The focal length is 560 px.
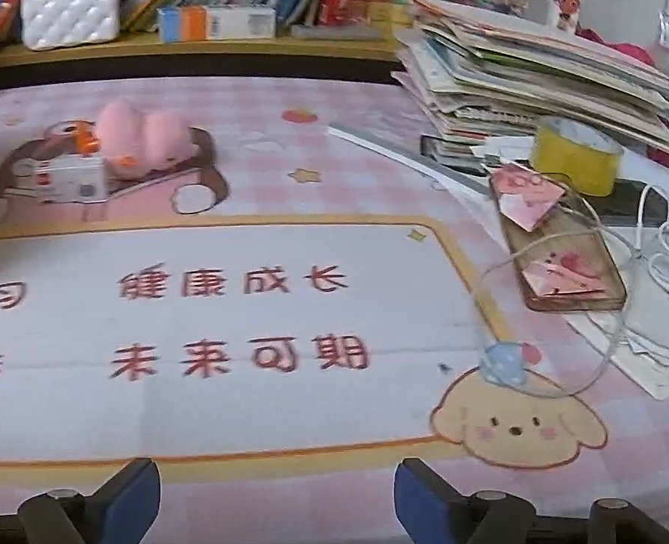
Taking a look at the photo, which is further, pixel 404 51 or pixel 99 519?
pixel 404 51

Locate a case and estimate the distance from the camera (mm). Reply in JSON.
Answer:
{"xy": [563, 259], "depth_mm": 386}

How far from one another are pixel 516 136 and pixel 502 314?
0.929 ft

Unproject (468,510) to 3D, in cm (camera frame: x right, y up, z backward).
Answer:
(2.6, -4.3, -9.5)

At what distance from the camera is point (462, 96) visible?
533 mm

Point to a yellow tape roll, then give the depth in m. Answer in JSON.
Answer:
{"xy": [574, 154], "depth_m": 0.461}

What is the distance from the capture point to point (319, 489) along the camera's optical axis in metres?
0.230

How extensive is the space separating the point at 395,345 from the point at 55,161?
28.2cm

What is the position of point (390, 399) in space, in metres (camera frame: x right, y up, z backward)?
(0.029, -0.064, -0.278)

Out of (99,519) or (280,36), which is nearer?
(99,519)

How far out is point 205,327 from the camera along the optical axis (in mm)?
300

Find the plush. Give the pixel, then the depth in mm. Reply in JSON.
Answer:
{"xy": [145, 136], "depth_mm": 405}

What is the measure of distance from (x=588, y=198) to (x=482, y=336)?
226mm

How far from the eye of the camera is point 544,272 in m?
0.367

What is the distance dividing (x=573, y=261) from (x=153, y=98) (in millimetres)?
462

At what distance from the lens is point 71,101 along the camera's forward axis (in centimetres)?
56.8

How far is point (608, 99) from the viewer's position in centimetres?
51.8

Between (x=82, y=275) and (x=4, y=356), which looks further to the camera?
(x=82, y=275)

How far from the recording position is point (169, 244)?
35.9 cm

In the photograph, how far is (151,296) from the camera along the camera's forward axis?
0.316m

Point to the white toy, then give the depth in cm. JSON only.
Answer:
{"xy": [71, 177], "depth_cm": 38.0}
